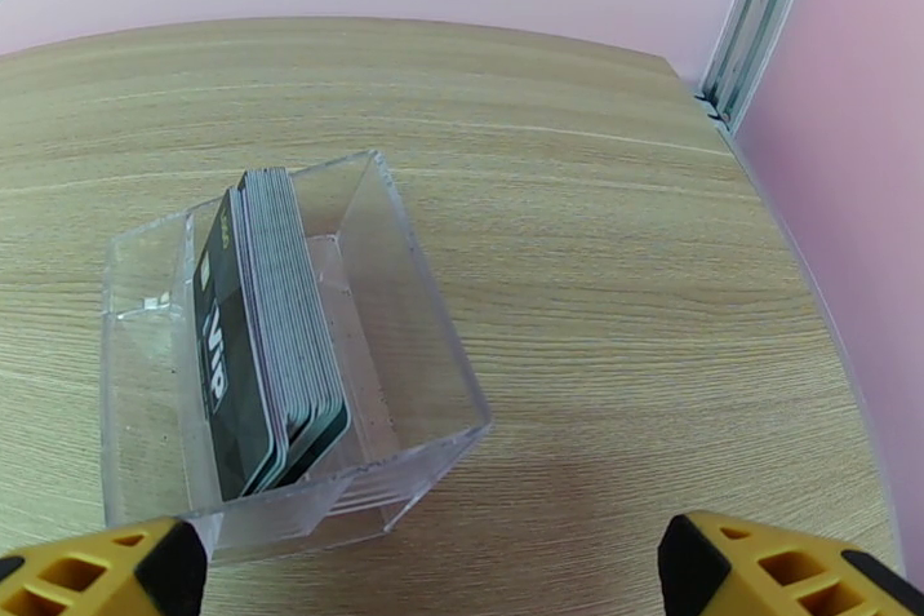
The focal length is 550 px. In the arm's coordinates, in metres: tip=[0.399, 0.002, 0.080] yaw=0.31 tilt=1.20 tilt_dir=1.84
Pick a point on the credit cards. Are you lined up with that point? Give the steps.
Credit cards: pixel (280, 322)
Spot straight below the gripper: (409, 606)
Error right in the picture ≈ -0.037 m
Error up in the picture ≈ 0.057 m
Picture right, in the arm's axes = (cos(yaw), sin(yaw)) = (cos(0.31), sin(0.31)) = (0.952, 0.305)
Picture up, in the arm's axes = (-sin(yaw), cos(yaw)) = (-0.305, 0.952)
Move = error right * picture right + error up * picture up = -0.037 * (0.952, 0.305) + 0.057 * (-0.305, 0.952) = (-0.053, 0.043) m
New position = tip + move = (0.399, 0.002) + (-0.053, 0.043) = (0.346, 0.045) m
Distance to move = sqrt((-0.053)^2 + 0.043^2) = 0.068 m
Lined up (within 0.02 m)? 0.068 >= 0.02, so no
